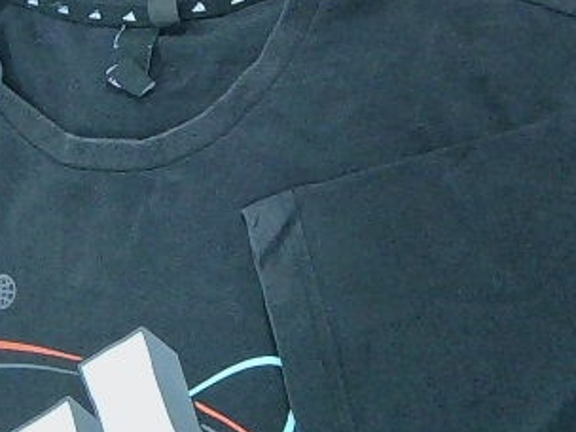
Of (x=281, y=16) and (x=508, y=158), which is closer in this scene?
(x=508, y=158)

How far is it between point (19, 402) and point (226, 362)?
111mm

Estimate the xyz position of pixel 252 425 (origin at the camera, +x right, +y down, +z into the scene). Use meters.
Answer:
(-0.016, 0.093, 0.395)

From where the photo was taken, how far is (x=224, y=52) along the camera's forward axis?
0.419m

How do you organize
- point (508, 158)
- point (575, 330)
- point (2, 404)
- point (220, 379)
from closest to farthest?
point (575, 330), point (508, 158), point (220, 379), point (2, 404)

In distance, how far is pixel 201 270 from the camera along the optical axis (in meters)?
0.410

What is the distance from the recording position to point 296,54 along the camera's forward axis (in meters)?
0.408

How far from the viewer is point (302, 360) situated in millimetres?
388

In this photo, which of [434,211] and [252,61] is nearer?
[434,211]

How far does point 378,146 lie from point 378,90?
0.086 ft

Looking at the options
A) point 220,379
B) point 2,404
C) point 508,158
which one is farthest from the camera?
point 2,404

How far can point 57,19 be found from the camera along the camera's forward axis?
45.0 cm

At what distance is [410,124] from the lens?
0.390 m

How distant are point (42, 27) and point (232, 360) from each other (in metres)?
0.203

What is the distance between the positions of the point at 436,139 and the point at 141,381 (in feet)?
0.577

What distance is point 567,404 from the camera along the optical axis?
350 mm

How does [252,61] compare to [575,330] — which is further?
[252,61]

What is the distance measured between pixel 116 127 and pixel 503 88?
0.606 ft

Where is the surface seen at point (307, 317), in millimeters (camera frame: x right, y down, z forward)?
(8, 44, 390)

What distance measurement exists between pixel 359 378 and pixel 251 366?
5.0 cm

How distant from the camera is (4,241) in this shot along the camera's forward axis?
443mm

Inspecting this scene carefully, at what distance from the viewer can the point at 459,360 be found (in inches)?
14.53

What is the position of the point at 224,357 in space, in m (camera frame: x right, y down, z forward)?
(-0.029, 0.064, 0.402)
